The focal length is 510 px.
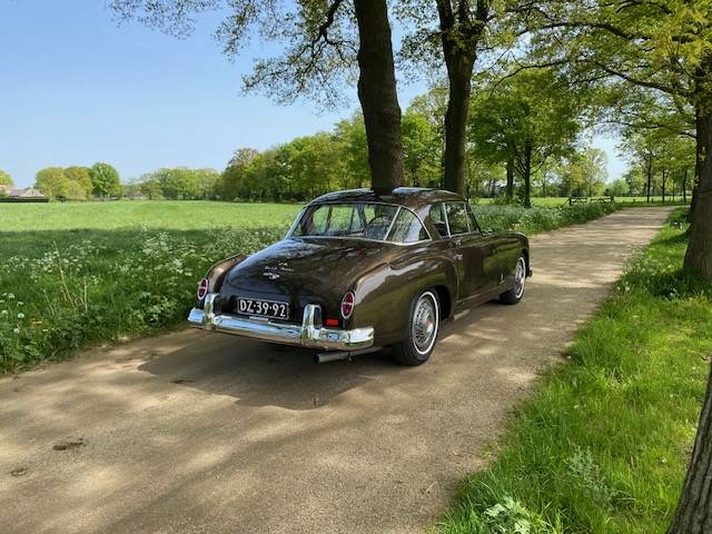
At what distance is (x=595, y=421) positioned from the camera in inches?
139

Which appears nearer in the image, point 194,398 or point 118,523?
point 118,523

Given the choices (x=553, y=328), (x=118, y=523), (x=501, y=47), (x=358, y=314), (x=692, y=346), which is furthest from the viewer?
(x=501, y=47)

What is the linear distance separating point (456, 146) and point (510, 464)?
10926mm

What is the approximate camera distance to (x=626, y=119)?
919 inches

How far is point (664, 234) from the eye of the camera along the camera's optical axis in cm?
1647

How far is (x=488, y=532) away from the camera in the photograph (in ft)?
7.66

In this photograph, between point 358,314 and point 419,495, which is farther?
point 358,314

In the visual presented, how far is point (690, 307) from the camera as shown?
6512 millimetres

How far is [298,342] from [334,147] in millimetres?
66280

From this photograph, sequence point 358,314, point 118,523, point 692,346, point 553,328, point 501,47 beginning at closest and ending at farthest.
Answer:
1. point 118,523
2. point 358,314
3. point 692,346
4. point 553,328
5. point 501,47

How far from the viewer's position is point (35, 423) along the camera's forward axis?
3752 millimetres

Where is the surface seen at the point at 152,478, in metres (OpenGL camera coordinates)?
(-1.19, -1.24, -2.98)

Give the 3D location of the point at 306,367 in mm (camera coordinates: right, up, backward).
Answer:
(-473, -962, -4855)

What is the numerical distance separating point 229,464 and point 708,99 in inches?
534

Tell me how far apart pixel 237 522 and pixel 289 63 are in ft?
45.5

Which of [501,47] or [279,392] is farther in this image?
[501,47]

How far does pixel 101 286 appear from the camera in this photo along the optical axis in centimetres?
708

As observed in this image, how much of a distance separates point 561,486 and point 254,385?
2.61m

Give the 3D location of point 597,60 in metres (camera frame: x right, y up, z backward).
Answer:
(7.57, 6.45, -15.90)

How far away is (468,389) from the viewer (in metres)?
4.28

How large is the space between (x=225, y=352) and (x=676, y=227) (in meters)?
18.5

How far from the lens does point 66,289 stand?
6.30 metres
